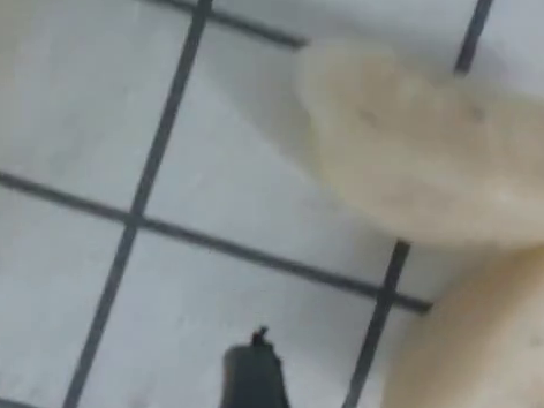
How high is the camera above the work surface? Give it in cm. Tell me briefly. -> It's 19.5 cm up.
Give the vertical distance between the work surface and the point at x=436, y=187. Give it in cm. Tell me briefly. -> It's 1.8 cm up.
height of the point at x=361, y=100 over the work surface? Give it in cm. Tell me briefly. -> Its height is 1.7 cm.
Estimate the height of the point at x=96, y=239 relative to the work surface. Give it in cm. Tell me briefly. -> It's 0.0 cm up.
